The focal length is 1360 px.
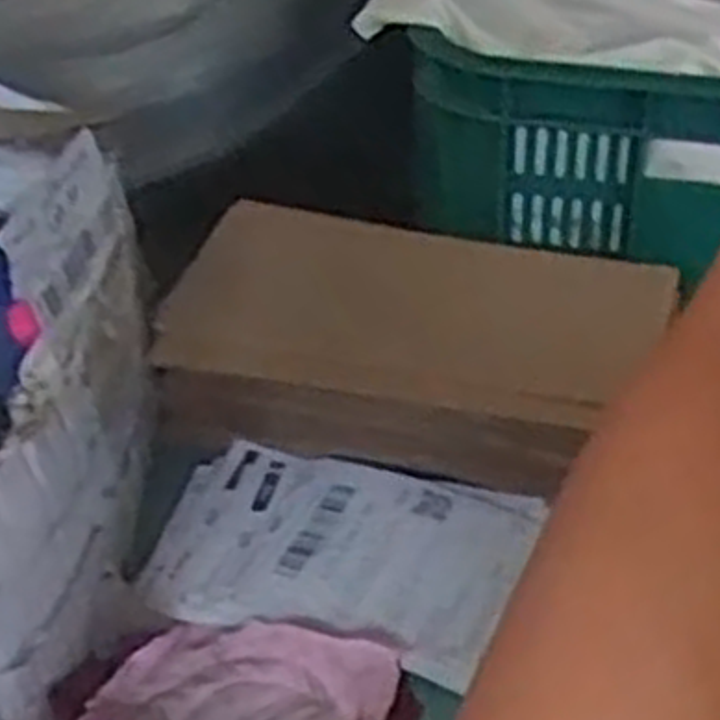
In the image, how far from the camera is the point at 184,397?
73.6 cm

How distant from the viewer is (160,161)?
3.191 ft

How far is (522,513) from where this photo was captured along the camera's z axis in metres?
0.692

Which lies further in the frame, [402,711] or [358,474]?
[358,474]

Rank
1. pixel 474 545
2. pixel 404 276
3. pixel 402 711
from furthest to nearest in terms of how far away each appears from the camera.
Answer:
pixel 404 276
pixel 474 545
pixel 402 711

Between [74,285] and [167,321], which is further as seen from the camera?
[167,321]

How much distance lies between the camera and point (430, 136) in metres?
0.769

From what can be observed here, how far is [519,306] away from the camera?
724 mm

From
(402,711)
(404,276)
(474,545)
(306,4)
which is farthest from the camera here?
(306,4)

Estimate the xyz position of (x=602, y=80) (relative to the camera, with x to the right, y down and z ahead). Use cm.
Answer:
(12.5, -14.4, 70.2)

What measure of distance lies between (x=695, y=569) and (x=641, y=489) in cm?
2.5

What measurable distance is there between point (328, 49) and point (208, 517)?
418mm

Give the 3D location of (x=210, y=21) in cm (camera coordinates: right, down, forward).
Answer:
(-9.8, -22.5, 94.2)

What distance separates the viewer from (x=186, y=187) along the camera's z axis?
0.978m

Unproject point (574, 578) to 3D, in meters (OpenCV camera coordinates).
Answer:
(0.056, 0.057, 0.348)

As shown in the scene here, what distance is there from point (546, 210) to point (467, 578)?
0.227m

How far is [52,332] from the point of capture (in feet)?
1.926

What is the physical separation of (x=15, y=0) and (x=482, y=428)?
0.462 m

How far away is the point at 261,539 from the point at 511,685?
0.356m

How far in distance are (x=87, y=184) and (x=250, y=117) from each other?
1.239 ft

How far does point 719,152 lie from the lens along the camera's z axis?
697 mm

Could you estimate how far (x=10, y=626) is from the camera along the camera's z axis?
0.564 meters

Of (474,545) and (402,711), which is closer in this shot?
(402,711)
